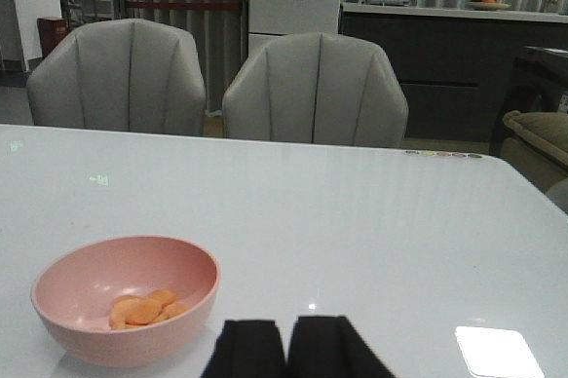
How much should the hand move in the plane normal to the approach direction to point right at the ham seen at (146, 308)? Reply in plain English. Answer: The sideways and vertical offset from the gripper's axis to the ham seen at (146, 308) is 107 millimeters left and 128 millimeters down.
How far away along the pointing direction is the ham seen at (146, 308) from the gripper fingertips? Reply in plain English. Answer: Ignoring sideways offset, the ham seen at (146, 308) is ahead of the fingertips along the gripper's pointing direction by 236 millimeters.
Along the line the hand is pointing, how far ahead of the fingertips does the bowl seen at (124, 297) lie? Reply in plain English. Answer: To be level with the bowl seen at (124, 297), the gripper must still advance 252 millimeters.
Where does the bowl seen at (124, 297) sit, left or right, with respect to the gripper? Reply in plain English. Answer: The side of the gripper that the bowl seen at (124, 297) is on is the left.
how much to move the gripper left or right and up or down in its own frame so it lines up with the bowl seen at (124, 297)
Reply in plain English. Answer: The in-plane displacement from the gripper axis to the bowl seen at (124, 297) amounts to 130 millimeters left and 127 millimeters down.
